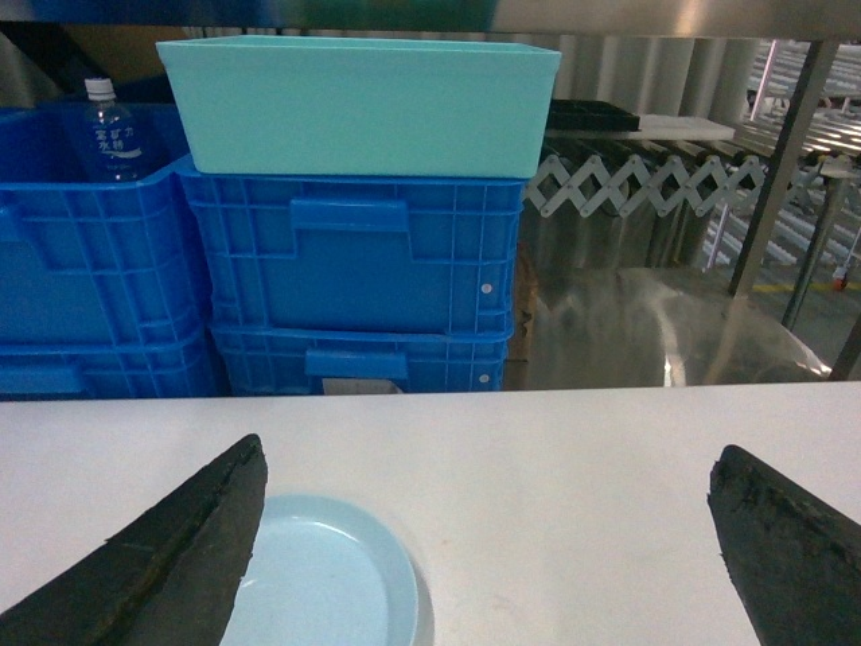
The z-distance from the camera to the blue tray located at (x=330, y=579) is 36.3 cm.
To grasp the blue tray located at (x=330, y=579), the jaws have to slide left.
